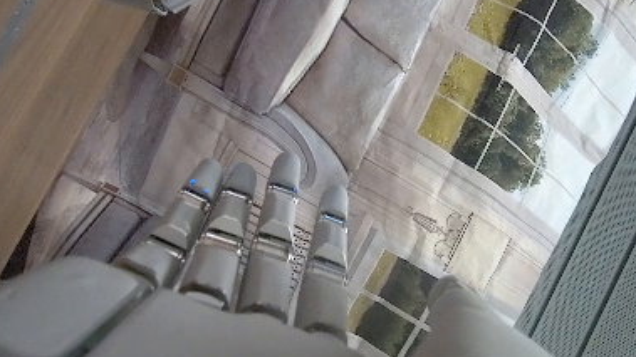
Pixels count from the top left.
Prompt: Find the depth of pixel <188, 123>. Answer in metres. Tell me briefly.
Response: The distance from the camera to pixel <188, 123> is 0.57 m.

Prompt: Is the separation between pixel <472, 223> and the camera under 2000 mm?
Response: Yes

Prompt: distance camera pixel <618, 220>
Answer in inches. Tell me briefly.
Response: Pixel <618, 220> lies at roughly 54 in from the camera.

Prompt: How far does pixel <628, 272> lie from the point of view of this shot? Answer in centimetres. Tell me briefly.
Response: From where the picture was taken, pixel <628, 272> is about 127 cm away.

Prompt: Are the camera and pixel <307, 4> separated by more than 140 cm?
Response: No

